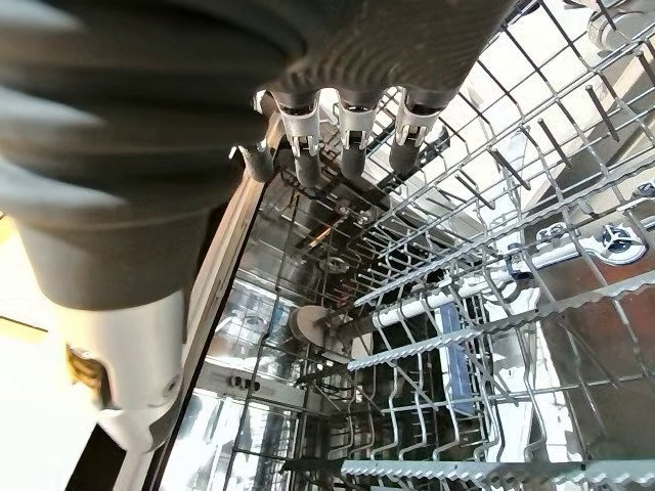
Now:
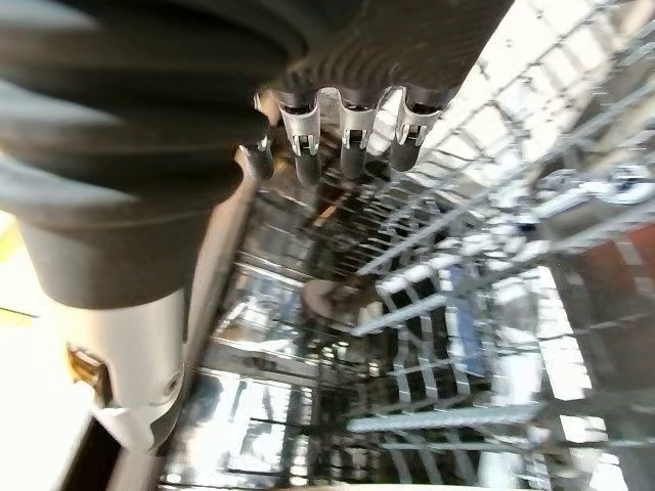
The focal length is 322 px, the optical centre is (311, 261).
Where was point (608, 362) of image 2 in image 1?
[597, 420]
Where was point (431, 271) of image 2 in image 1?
[426, 307]
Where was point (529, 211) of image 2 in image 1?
[524, 259]
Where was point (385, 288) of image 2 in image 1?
[380, 321]
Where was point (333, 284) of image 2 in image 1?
[327, 311]
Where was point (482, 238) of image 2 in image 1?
[478, 281]
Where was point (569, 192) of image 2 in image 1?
[563, 246]
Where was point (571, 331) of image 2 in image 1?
[562, 385]
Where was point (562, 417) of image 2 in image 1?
[557, 481]
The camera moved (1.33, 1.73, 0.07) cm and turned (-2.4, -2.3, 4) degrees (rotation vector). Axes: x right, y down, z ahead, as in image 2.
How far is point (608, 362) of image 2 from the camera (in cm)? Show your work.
Match in image 1: (597, 420)
Lens distortion: small
Without the rotation = (597, 420) rotated by (2.4, 2.3, -4) degrees = (626, 388)
Disparity in y = 388 − 362 = 26 px
Pixels from centre = 388 − 261 = 127 px
Depth = (focal length × move down − pixels from centre × move ahead) ÷ disparity = (322 × 1.73 − 127 × 0.07) ÷ 26 = (557.06 − 8.89) ÷ 26 = 548.17 ÷ 26 = 21.1 cm
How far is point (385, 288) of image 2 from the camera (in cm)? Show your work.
Match in image 1: (380, 321)
Lens distortion: small
Without the rotation = (380, 321) rotated by (2.4, 2.3, -4) degrees = (397, 302)
Disparity in y = 302 − 288 = 14 px
Pixels from centre = 302 − 261 = 41 px
Depth = (focal length × move down − pixels from centre × move ahead) ÷ disparity = (322 × 1.73 − 41 × 0.07) ÷ 14 = (557.06 − 2.87) ÷ 14 = 554.19 ÷ 14 = 39.6 cm
